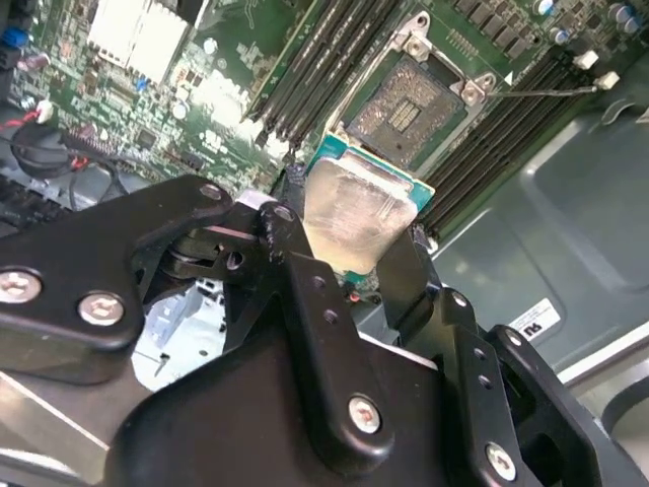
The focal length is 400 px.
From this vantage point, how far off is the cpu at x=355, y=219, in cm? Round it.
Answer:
15 centimeters from the camera.
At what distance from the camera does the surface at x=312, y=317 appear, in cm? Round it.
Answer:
8 centimeters, roughly.
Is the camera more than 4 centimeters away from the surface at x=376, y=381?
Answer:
Yes
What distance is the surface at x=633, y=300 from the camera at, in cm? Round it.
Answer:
Maybe 17 centimeters.
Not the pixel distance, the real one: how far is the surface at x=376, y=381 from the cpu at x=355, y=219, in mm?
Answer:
Looks like 84 millimeters.
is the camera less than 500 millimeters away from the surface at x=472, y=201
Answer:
Yes
